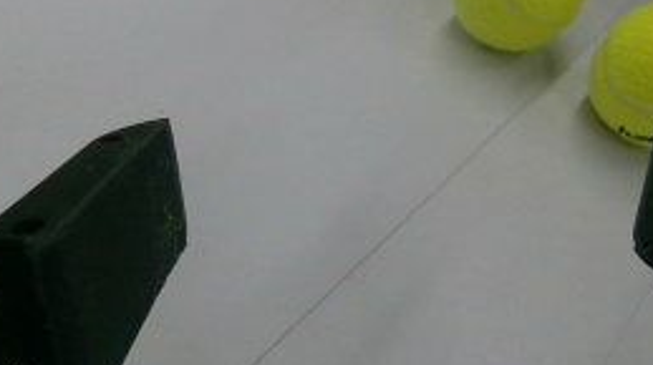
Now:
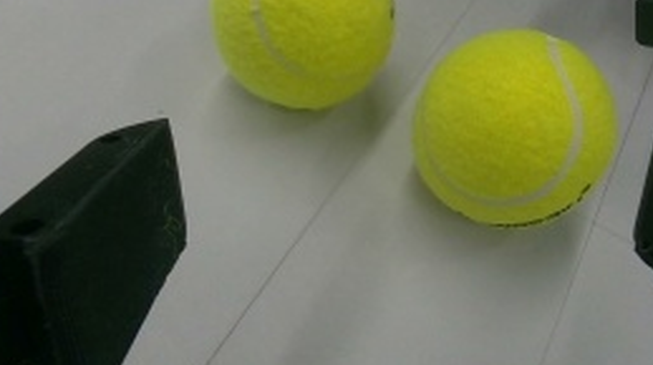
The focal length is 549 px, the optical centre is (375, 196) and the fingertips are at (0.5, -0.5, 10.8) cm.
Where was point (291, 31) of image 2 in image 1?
out of view
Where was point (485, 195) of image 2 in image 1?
[650, 106]
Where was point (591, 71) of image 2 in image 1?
out of view
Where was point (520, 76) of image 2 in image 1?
out of view
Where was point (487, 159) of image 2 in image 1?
out of view
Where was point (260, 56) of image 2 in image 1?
out of view
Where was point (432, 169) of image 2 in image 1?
[608, 89]
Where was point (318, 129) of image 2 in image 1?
[510, 69]
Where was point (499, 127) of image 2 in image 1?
out of view
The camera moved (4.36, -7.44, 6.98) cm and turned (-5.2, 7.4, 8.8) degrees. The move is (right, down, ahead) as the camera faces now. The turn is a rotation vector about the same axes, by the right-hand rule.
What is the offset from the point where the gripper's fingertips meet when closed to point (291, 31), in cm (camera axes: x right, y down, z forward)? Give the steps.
Match in image 1: out of view, so can't triangulate
Depth ≈ 17.3 cm
Right of the camera = (x - centre x) * depth / focal length = (291 - 375) * 17.3 / 549 = -2.6 cm
Down from the camera = (y - centre y) * depth / focal length = (31 - 196) * 17.3 / 549 = -5.2 cm
Offset = (right, down, depth) - fingertips = (-2.6, -5.2, 17.3) - (0.5, -0.5, 10.8) = (-3.1, -4.7, 6.5) cm
Between the fingers? no
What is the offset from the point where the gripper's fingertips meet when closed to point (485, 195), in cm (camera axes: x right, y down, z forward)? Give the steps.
Match in image 1: (650, 106)
Lens distortion: small
Corrected for the turn = (650, 106) rotated by (5.2, -7.4, -8.8) degrees = (552, 25)
Parallax in y = 25 - 195 = -170 px
Pixels from centre = 25 - 196 = -171 px
Depth = (focal length * move down - pixels from centre * move ahead) / parallax = (549 * (-7.44) - (-171) * 6.98) / (-170) = (-4084.56 - (-1193.58)) / (-170) = -2890.98 / (-170) = 17.0 cm
Right of the camera = (x - centre x) * depth / focal length = (485 - 375) * 17.0 / 549 = 3.4 cm
Down from the camera = (y - centre y) * depth / focal length = (195 - 196) * 17.0 / 549 = 0.0 cm
Offset = (right, down, depth) - fingertips = (3.4, 0.0, 17.0) - (0.5, -0.5, 10.8) = (2.9, 0.5, 6.2) cm
Between the fingers? no
